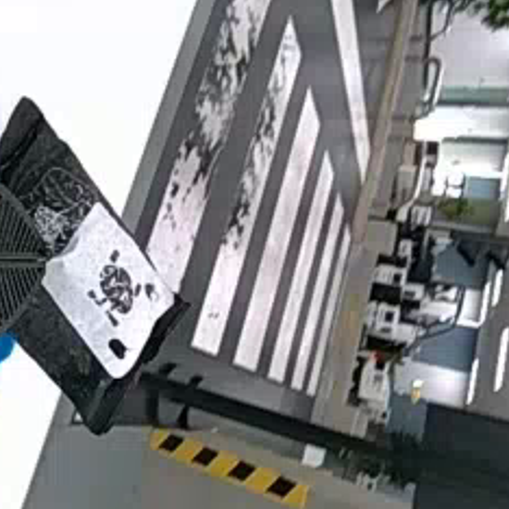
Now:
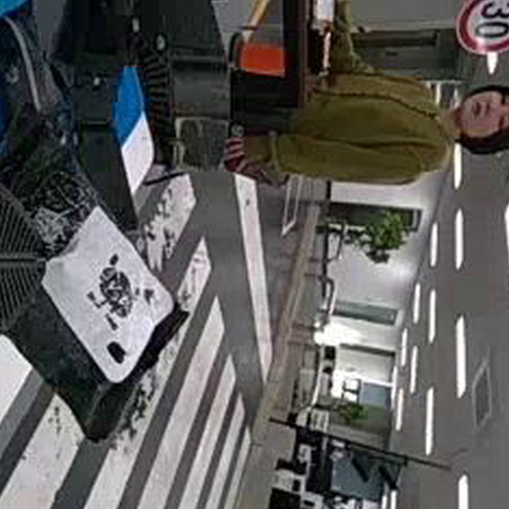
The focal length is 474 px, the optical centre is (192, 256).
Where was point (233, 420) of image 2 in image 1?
[333, 221]
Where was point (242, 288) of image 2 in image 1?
[336, 81]
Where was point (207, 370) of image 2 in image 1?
[304, 172]
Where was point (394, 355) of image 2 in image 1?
[508, 141]
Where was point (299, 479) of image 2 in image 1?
[399, 272]
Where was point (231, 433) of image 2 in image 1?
[331, 234]
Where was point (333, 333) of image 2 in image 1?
[436, 126]
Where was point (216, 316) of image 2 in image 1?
[310, 111]
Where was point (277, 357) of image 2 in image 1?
[375, 157]
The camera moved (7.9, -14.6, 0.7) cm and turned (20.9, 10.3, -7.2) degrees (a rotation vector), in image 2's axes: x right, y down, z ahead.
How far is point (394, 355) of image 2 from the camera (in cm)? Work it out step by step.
Match in image 1: (508, 141)
Lens distortion: small
With the camera's turn undone = (508, 141) rotated by (-20.9, -10.3, 7.2) degrees = (395, 350)
Disparity in y = 350 - 355 = -5 px, too small to triangulate
Depth ≈ 845.6 cm
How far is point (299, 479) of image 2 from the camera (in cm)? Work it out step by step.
Match in image 1: (399, 272)
Lens distortion: small
With the camera's turn undone = (399, 272) rotated by (-20.9, -10.3, 7.2) degrees = (302, 471)
Disparity in y = 471 - 479 = -8 px, too small to triangulate
Depth ≈ 854.7 cm
